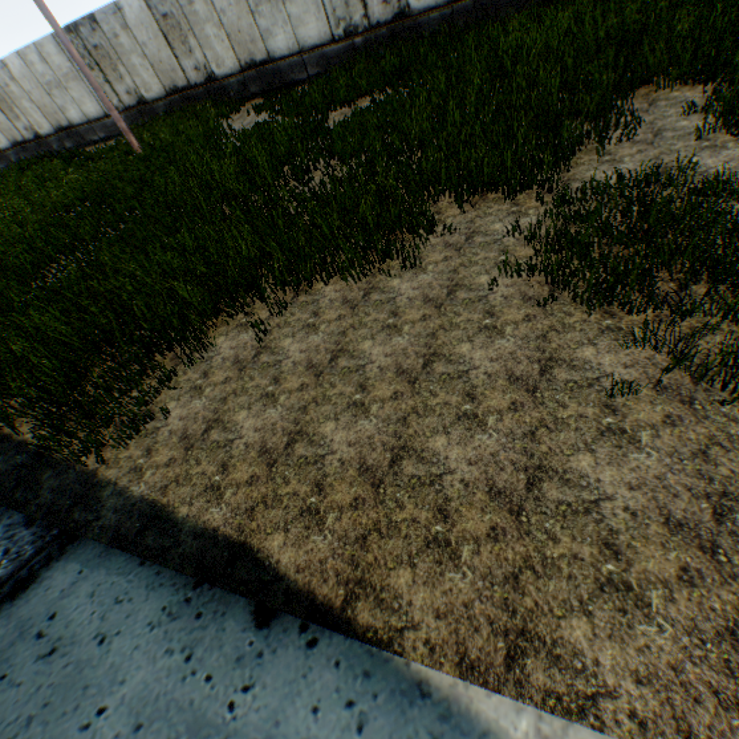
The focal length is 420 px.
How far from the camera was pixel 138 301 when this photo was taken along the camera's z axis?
5.61 metres

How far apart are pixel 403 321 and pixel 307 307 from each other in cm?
135

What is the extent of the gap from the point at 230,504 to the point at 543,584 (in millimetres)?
2381

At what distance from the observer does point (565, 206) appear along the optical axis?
484cm

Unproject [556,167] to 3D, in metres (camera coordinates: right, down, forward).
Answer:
(2.37, -2.56, 5.28)

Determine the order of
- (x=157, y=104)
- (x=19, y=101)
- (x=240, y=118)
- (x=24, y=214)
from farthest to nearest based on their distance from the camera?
1. (x=19, y=101)
2. (x=157, y=104)
3. (x=240, y=118)
4. (x=24, y=214)

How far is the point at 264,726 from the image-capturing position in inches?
90.6

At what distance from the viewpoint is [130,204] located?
9803 mm

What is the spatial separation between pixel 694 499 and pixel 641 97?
6280mm

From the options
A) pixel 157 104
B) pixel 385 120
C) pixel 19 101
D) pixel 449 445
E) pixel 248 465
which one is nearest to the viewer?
pixel 449 445

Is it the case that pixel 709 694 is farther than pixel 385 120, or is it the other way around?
pixel 385 120

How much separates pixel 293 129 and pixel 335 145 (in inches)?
55.3

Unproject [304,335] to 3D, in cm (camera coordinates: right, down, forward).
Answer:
(-72, -39, 473)

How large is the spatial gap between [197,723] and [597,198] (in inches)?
227

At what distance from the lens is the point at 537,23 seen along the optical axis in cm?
901

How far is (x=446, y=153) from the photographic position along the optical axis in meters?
6.22

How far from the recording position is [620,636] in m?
2.21

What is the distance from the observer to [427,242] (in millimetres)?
5228

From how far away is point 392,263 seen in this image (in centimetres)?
516

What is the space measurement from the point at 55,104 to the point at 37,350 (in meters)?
18.5

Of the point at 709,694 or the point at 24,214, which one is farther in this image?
the point at 24,214

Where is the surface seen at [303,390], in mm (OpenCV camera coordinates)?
(-644, 201, 4144)
